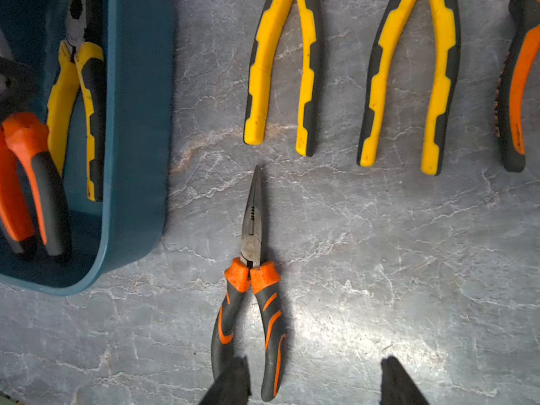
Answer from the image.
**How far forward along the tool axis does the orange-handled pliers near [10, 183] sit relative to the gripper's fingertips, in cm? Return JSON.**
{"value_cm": 13.5}

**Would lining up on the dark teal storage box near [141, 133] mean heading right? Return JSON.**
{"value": false}

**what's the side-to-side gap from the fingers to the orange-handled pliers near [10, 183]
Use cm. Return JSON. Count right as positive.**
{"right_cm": -21.8}

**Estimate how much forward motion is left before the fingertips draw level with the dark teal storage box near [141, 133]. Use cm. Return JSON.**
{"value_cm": 14.6}

